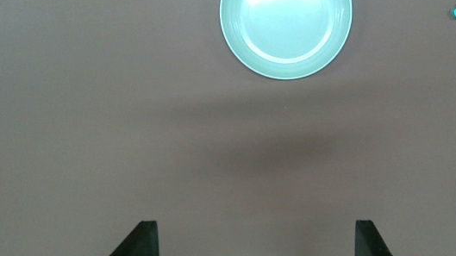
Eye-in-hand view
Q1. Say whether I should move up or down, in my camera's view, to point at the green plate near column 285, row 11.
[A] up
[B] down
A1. A

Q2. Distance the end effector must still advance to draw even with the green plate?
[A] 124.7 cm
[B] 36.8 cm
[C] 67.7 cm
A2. B

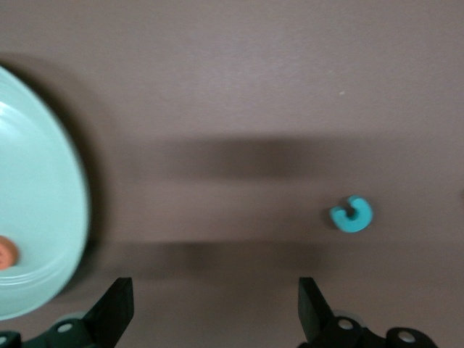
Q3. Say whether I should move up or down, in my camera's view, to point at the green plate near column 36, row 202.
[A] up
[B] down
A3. A

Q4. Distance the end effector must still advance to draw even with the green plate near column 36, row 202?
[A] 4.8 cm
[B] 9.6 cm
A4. A

